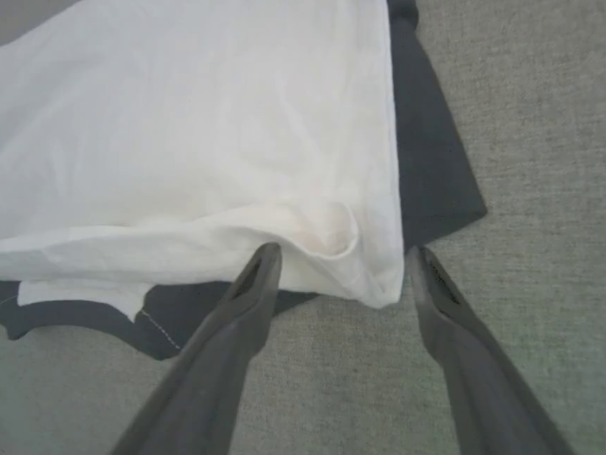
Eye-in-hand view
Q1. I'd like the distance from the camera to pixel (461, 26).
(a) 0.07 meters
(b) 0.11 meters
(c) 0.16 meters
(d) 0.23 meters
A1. b

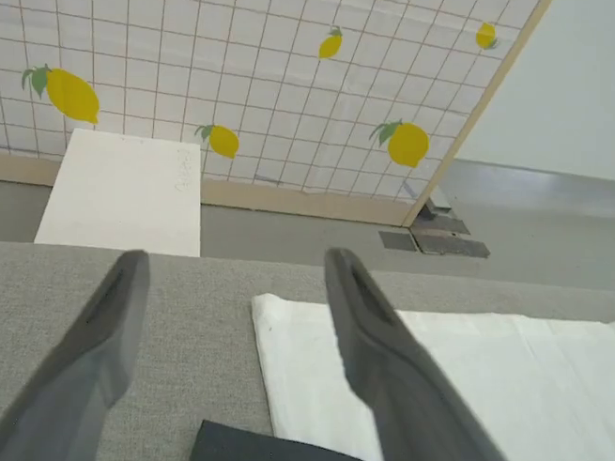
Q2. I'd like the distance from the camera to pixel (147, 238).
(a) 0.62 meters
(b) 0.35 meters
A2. a

